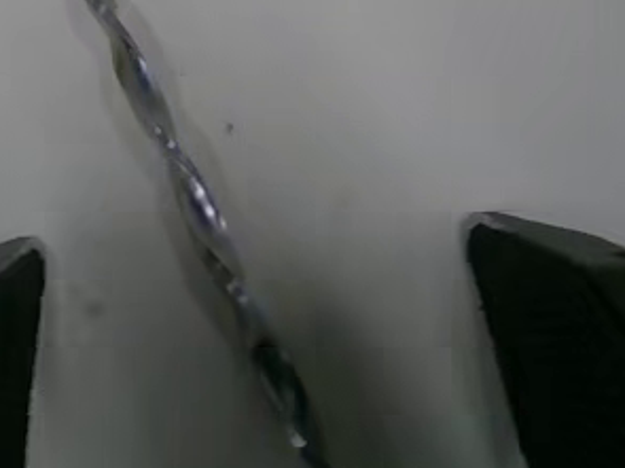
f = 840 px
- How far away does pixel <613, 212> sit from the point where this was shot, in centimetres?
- The camera is 10.4 cm from pixel <613, 212>.
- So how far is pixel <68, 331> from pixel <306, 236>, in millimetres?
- It's about 30 mm.
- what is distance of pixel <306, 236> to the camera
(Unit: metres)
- That's 0.101 m.
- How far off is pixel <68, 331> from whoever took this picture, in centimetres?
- That's 9.7 cm.
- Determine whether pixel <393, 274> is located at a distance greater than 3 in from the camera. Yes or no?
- Yes
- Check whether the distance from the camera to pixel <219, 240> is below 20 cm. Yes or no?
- Yes
